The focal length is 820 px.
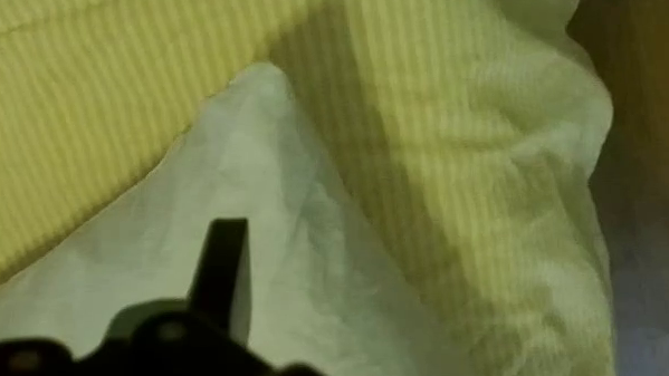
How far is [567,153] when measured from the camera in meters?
0.547

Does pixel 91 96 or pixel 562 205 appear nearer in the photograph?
pixel 91 96

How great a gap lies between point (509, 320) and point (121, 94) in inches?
10.57

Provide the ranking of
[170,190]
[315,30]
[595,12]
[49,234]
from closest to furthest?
[170,190], [315,30], [49,234], [595,12]

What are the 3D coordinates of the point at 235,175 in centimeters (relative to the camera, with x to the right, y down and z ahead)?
(-4.0, -0.5, 32.8)

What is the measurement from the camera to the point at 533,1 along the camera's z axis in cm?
49.9

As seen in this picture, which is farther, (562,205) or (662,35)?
(662,35)

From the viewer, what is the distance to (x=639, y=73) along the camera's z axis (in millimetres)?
1316

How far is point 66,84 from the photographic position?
440 mm

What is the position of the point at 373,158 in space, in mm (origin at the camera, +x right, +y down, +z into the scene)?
(21, -16, 445)

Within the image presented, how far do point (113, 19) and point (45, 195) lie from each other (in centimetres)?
12.8

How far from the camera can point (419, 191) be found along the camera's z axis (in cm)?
45.8

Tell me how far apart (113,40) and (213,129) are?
0.401ft

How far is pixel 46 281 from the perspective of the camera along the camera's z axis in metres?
0.385

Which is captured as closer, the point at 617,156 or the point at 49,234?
the point at 49,234

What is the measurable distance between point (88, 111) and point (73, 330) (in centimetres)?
13.5

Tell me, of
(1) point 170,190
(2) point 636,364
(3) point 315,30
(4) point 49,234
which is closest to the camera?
(1) point 170,190

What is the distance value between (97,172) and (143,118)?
48 millimetres

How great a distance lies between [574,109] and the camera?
551 millimetres

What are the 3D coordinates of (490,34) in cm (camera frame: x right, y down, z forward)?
(8.6, -8.5, 44.9)

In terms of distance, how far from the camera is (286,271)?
338 mm

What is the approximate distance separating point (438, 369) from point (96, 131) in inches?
8.87

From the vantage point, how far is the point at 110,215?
37.6 centimetres
